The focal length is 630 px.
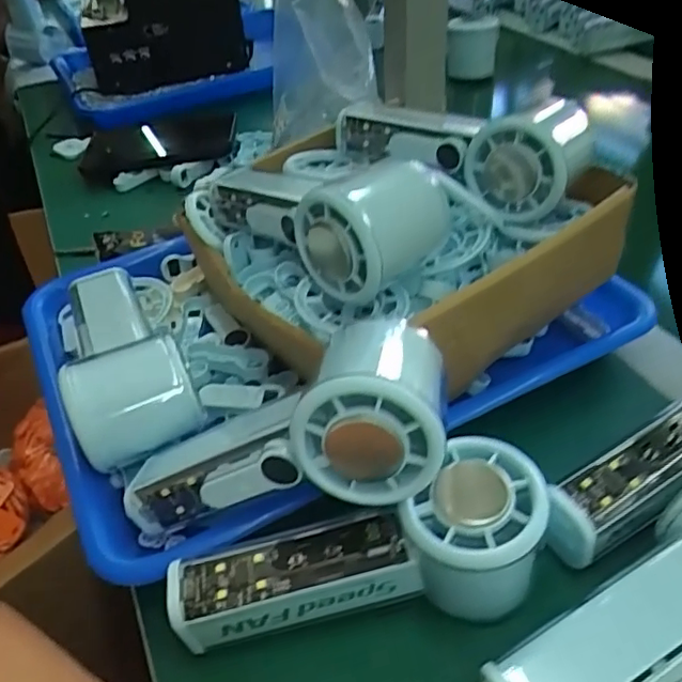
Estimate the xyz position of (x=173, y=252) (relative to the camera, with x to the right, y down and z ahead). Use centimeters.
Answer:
(-11.8, -6.2, 44.4)

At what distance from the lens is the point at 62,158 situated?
632mm

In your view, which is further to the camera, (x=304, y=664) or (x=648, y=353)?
(x=648, y=353)

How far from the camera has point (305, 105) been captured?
0.512 meters

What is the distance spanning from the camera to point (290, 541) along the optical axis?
0.263 m

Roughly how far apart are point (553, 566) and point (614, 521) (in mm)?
34

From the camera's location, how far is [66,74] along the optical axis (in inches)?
31.57

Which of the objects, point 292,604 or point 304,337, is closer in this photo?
point 292,604

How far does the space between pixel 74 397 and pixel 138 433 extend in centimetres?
3.5

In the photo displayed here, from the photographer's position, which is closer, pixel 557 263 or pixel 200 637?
pixel 200 637

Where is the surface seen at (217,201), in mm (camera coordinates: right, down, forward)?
(-74, -83, 378)

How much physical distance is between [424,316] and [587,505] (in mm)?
106

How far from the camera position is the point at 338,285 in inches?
12.08

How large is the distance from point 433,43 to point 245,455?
1.345ft

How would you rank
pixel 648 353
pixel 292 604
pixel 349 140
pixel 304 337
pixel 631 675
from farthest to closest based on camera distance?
pixel 349 140 → pixel 648 353 → pixel 304 337 → pixel 292 604 → pixel 631 675

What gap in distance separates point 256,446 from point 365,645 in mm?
103

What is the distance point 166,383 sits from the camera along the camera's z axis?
31.0cm

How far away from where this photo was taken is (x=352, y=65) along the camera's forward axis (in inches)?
16.83

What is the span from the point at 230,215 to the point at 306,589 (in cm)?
22.3

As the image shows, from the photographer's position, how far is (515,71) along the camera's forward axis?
90.1 centimetres

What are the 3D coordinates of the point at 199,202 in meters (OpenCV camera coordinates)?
(-0.085, -0.083, 0.378)

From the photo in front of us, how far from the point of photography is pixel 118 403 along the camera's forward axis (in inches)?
12.13

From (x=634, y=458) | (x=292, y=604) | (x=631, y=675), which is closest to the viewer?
(x=631, y=675)
